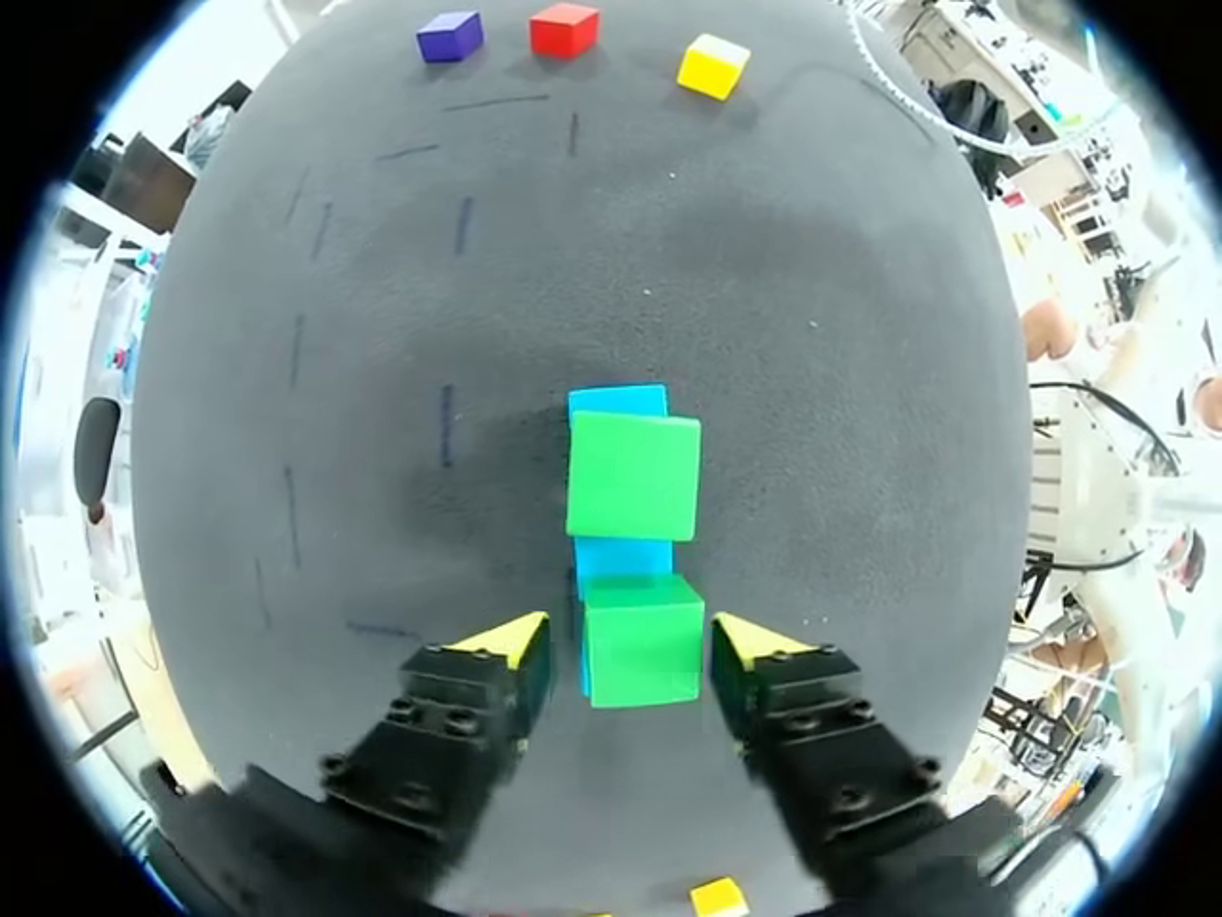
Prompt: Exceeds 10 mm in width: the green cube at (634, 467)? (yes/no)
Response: Yes

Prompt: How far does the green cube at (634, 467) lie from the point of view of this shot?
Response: Roughly 0.093 m

